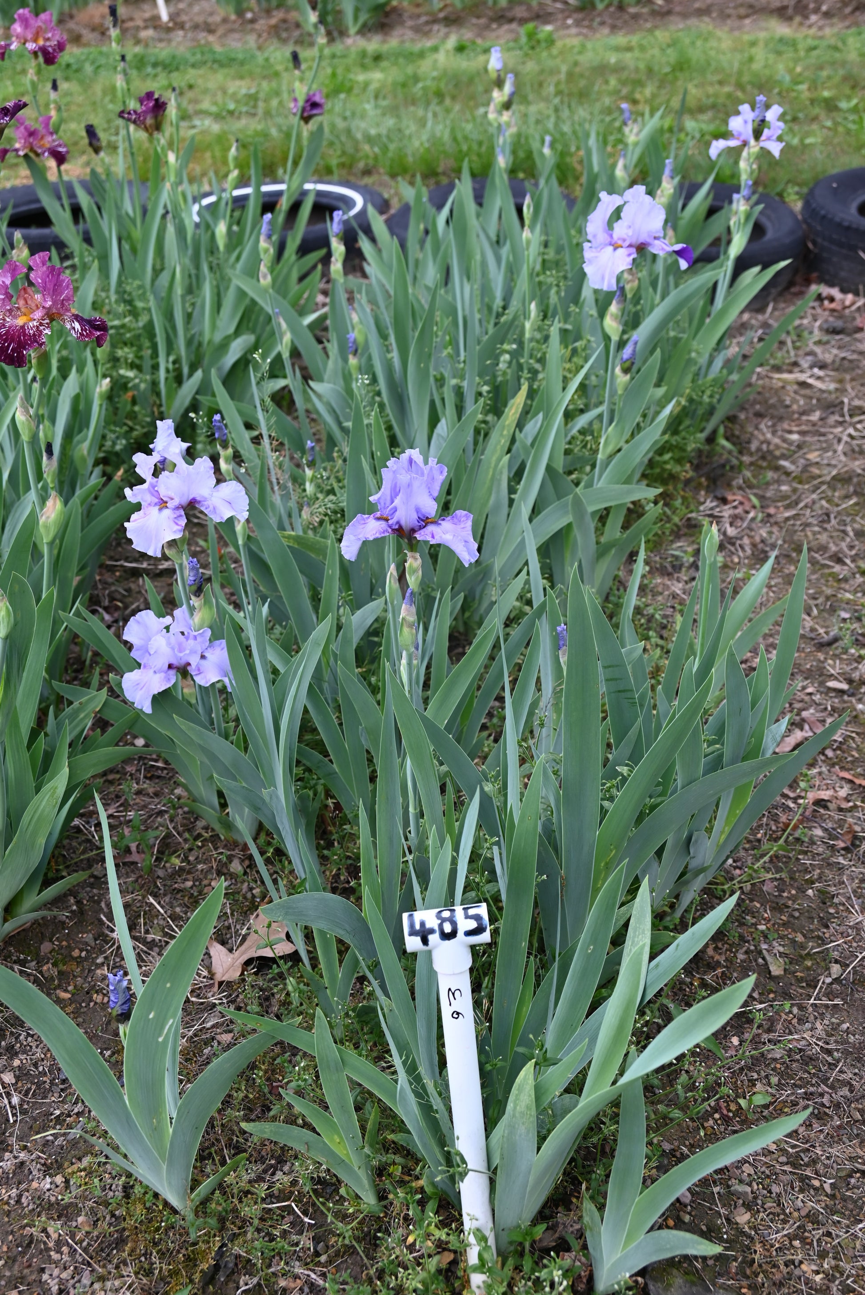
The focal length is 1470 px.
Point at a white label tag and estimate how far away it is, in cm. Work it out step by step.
Position in the image: (446, 926)
Edges: (403, 931), (488, 921)
Apparent span = √((488 - 403)² + (931 - 921)²) = 86 px
Physical span ≈ 7.2 cm
Distance from the camera = focal length × physical span / apparent span = 1470 × 7.2 / 86 = 123.1 cm
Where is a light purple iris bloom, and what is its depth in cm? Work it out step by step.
Position in the image: (412, 510)
Edges: (360, 513), (470, 518)
Apparent span = √((470 - 360)² + (518 - 513)²) = 110 px
Physical span ≈ 9.8 cm
Distance from the camera = focal length × physical span / apparent span = 1470 × 9.8 / 110 = 131.0 cm
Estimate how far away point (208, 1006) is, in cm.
158.6
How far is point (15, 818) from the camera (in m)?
1.59
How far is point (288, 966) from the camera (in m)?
1.60
